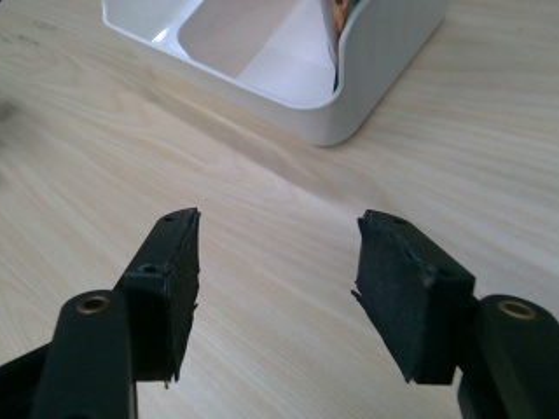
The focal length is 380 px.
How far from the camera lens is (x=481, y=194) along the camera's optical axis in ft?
0.669

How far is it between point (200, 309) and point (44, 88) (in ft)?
0.974

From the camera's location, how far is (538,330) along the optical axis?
0.214 ft

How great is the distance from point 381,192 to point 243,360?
0.119 meters

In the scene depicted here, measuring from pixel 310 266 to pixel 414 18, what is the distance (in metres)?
0.144

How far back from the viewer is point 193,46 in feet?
0.781

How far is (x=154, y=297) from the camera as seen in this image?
68mm

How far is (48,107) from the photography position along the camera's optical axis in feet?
1.129

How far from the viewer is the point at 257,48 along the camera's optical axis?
0.283 meters

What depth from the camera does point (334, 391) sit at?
7.23 inches

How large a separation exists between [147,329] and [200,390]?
151mm

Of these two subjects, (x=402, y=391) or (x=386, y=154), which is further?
(x=386, y=154)

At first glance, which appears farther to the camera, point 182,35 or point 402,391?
point 182,35

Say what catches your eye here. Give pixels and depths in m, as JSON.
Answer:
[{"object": "white tray", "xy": [362, 79], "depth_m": 0.194}]

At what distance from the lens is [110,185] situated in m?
0.279

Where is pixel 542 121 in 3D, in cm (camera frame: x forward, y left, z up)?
(21.1, -13.6, 4.6)

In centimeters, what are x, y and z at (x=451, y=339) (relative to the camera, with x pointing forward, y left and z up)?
(7.4, -3.2, -2.4)

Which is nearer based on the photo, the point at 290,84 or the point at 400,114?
the point at 400,114
